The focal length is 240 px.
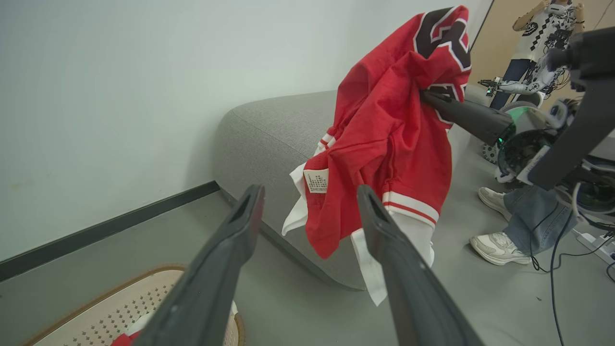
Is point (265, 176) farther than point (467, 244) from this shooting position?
No

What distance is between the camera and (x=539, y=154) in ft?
0.548

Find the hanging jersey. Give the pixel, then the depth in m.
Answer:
[385, 143], 0.199 m

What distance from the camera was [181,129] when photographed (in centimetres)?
58.1

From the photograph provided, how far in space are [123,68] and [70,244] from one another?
1.355ft

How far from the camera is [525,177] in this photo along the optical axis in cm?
17.5

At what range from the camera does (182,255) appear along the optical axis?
56.6cm

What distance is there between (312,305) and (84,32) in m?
0.698

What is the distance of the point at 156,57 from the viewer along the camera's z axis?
45.9cm

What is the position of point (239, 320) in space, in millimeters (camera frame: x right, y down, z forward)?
(-109, 214, 355)

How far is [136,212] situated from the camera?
0.589 metres

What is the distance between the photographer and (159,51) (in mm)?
457

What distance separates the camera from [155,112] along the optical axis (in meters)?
0.512

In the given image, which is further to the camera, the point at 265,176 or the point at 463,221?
the point at 463,221

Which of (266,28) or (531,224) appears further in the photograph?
(531,224)

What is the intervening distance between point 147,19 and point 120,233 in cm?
49.9

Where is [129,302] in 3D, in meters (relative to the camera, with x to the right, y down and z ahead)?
(-0.303, 0.200, 0.371)

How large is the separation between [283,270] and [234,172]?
0.935ft
